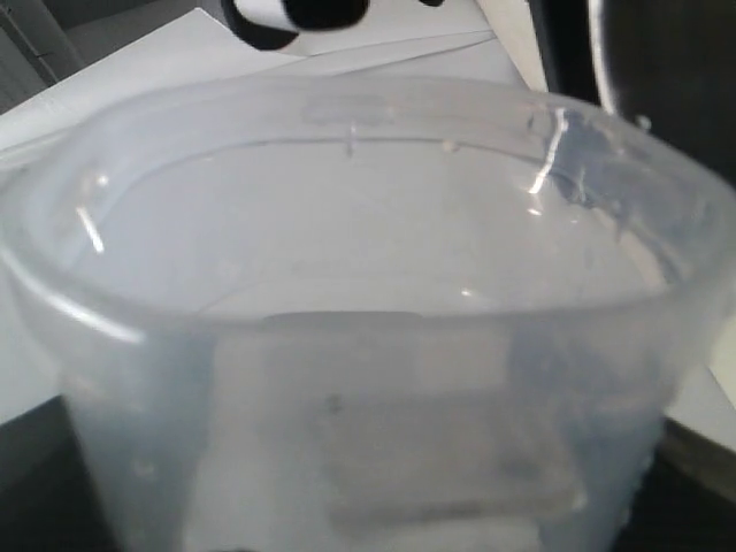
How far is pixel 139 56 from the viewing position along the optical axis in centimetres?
108.5

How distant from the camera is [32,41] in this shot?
8.138 ft

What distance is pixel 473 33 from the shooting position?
0.963 metres

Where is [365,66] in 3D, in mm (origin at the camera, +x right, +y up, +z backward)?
(-2, 318, -980)

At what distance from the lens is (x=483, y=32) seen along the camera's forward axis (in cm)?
95.6

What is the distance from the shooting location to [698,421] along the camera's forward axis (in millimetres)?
427

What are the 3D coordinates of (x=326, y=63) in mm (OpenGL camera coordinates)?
(-71, 330, -1005)

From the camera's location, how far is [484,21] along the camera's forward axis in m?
0.972

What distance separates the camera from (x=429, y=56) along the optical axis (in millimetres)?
958

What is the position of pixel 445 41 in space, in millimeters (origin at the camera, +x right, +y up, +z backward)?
(135, 356, -972)

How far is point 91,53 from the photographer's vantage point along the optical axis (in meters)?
2.832

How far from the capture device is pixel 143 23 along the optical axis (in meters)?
2.890
